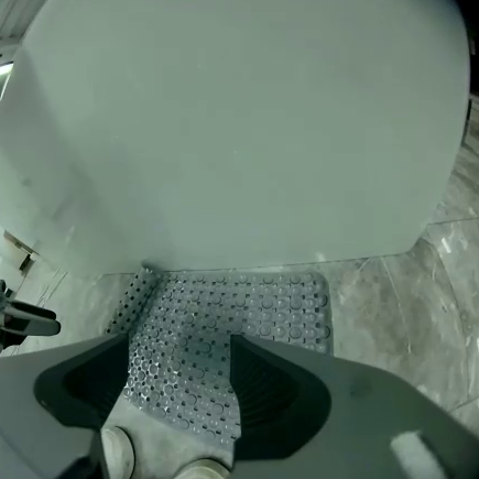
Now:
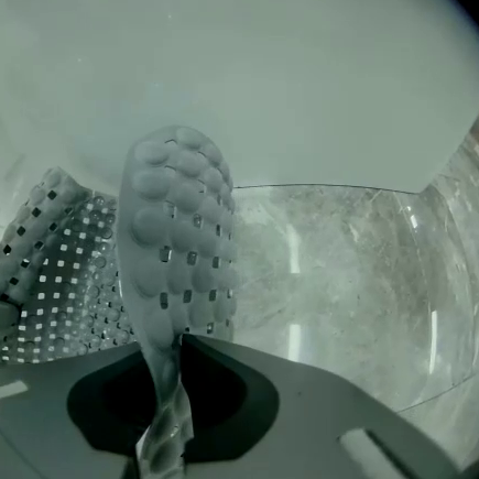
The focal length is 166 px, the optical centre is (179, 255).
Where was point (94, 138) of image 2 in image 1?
[161, 233]
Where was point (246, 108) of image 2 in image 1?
[260, 226]
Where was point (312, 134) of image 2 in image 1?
[304, 236]
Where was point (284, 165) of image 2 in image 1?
[287, 254]
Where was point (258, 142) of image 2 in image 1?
[268, 243]
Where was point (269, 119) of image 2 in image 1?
[275, 231]
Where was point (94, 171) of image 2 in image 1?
[157, 250]
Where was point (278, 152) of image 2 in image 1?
[282, 247]
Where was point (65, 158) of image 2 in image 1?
[137, 239]
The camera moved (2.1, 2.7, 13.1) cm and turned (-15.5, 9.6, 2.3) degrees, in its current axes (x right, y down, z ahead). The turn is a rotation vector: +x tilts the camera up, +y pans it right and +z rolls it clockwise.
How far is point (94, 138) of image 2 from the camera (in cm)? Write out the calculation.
In image 1: (161, 233)
Lens distortion: too large to triangulate
Depth by eye: about 19.1 cm
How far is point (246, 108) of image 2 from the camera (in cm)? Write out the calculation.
In image 1: (260, 226)
Lens distortion: too large to triangulate
Depth by eye: about 13.5 cm
